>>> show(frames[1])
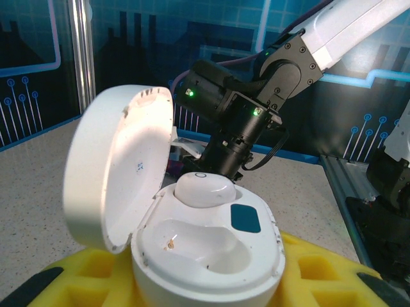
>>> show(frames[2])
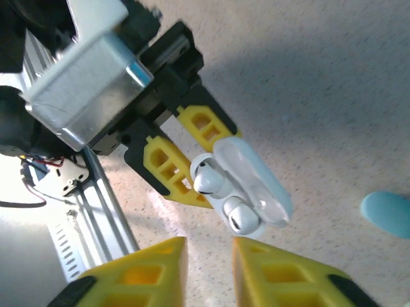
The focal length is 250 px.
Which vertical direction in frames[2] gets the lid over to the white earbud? down
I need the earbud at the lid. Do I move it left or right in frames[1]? left
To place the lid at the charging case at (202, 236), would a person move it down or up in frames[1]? down
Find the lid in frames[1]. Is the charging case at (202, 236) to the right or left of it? right
